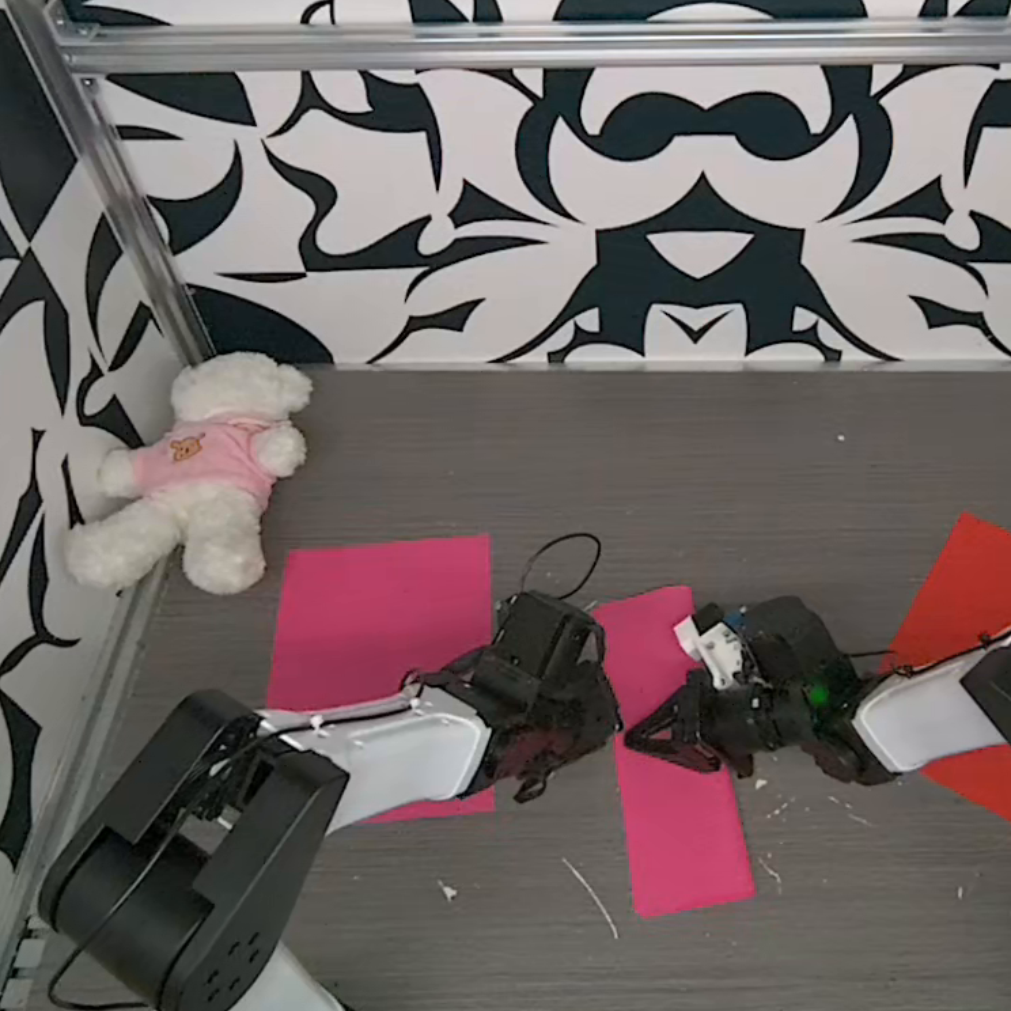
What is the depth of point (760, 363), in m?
1.271
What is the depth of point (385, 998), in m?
0.815
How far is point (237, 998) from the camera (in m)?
0.477
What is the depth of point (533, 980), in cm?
81.4
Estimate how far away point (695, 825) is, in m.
0.882
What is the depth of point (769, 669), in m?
0.813
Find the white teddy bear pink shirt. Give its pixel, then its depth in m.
(201, 492), 1.015 m
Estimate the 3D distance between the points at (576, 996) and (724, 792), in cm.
20.0
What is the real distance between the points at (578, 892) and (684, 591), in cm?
29.6
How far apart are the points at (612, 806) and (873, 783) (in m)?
0.248
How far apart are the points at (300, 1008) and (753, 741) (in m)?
0.392
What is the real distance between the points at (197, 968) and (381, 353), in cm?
90.6
